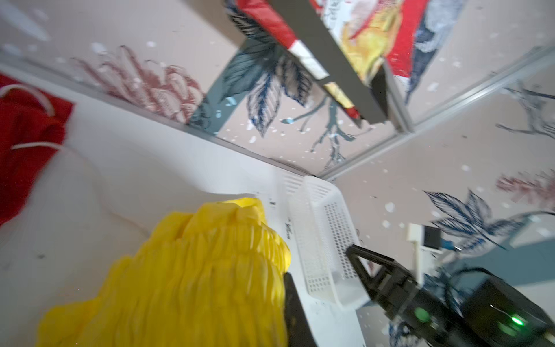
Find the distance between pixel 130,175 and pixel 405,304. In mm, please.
Around 481 millimeters.

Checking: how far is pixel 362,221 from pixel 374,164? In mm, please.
Around 225 millimeters.

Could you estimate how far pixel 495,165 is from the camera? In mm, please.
About 574 millimeters from the camera.

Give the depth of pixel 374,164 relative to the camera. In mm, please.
It's roughly 815 millimeters from the lens.

